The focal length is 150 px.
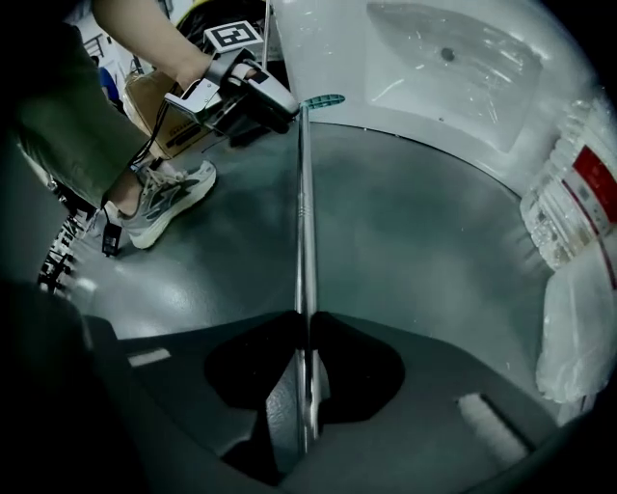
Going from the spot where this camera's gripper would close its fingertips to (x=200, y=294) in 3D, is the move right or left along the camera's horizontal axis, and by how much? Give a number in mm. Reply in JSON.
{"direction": "left", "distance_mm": 159}

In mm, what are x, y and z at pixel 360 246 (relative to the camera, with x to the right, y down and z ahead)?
(68, 4, 188)

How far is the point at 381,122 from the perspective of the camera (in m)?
0.356

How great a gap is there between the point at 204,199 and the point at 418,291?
1.492ft

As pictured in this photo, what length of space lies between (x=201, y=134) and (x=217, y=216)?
1044 mm

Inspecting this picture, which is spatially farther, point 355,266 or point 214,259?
point 214,259

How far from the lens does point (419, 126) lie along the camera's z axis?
0.301 meters

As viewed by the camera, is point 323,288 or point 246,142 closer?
point 323,288

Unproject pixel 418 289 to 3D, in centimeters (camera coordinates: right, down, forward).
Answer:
(13.2, 5.6, 14.7)

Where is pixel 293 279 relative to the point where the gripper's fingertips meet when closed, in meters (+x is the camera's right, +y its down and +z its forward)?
(-0.013, -0.008, 0.073)

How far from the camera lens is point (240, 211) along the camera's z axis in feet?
0.852

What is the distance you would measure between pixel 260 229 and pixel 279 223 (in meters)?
0.032

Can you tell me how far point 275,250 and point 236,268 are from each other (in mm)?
64

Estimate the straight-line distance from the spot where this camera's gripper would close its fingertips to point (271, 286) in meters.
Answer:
0.083

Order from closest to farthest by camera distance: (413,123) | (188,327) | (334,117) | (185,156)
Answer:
(188,327) → (413,123) → (334,117) → (185,156)

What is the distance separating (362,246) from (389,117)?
0.455 metres

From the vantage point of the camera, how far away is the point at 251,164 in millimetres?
353

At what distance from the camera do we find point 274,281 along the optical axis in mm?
182

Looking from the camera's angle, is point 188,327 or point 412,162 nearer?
point 188,327

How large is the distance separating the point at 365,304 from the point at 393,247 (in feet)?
0.282

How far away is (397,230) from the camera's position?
19.2 cm

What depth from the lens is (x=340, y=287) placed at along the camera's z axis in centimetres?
16.6

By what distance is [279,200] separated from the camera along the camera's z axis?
25.9cm

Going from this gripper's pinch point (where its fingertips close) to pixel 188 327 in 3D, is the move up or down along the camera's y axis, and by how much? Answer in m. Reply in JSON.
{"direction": "down", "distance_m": 0.071}

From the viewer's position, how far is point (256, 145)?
0.425 metres

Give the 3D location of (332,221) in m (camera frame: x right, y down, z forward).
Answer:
(0.034, -0.033, 0.216)

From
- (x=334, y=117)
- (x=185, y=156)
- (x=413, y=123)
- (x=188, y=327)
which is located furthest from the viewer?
(x=185, y=156)
